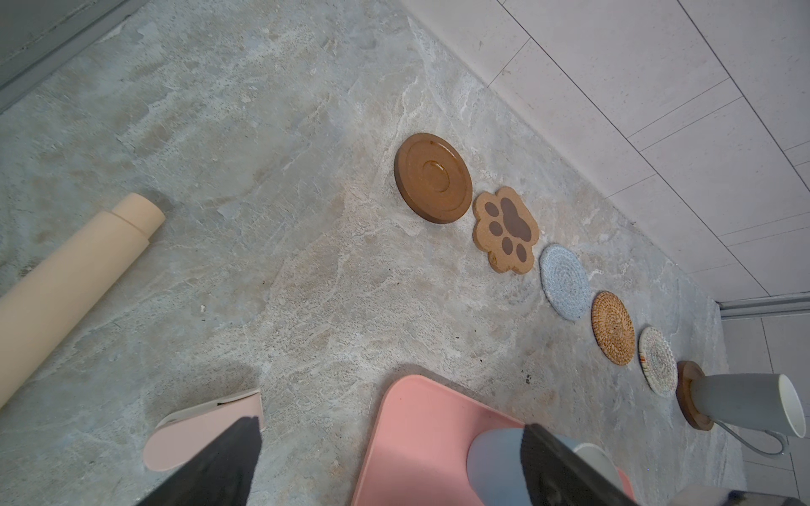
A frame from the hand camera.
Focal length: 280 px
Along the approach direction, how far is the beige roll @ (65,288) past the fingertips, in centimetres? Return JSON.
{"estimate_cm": 8.0}

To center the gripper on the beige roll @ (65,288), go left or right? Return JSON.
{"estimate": "left"}

